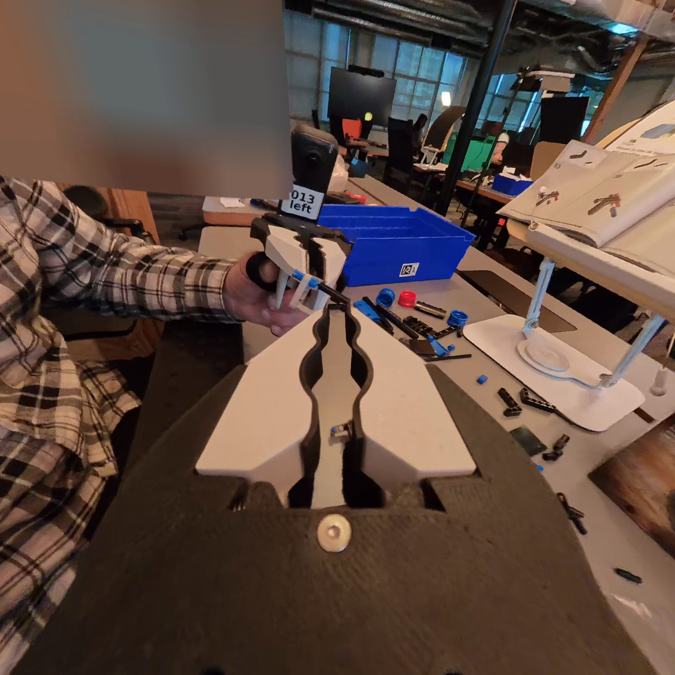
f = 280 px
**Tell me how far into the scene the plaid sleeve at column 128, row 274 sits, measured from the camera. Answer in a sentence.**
Judging by eye, the plaid sleeve at column 128, row 274 is 35.2 cm from the camera.

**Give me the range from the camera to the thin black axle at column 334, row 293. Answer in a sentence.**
The depth of the thin black axle at column 334, row 293 is 17.6 cm.

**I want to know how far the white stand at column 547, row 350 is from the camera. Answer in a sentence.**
In camera coordinates, the white stand at column 547, row 350 has a depth of 45.4 cm.

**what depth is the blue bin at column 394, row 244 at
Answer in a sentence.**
From the viewpoint of this photo, the blue bin at column 394, row 244 is 52.7 cm away.

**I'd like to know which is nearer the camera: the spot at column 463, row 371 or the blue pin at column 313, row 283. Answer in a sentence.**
Weighing the spot at column 463, row 371 against the blue pin at column 313, row 283 for camera distance, the nearer is the blue pin at column 313, row 283.

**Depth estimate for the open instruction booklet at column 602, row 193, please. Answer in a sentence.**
Judging by eye, the open instruction booklet at column 602, row 193 is 35.3 cm from the camera.

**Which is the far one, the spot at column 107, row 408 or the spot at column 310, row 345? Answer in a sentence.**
Given the spot at column 107, row 408 and the spot at column 310, row 345, the farther one from the lens is the spot at column 107, row 408.

